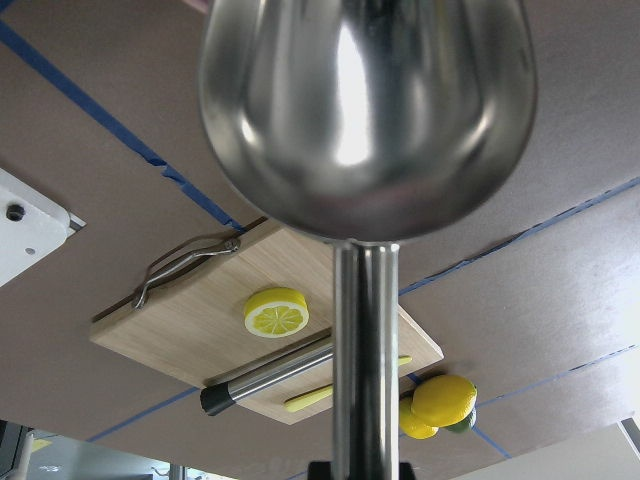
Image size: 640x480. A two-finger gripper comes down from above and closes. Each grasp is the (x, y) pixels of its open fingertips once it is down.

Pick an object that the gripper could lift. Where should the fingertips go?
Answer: [[232, 315], [317, 302]]

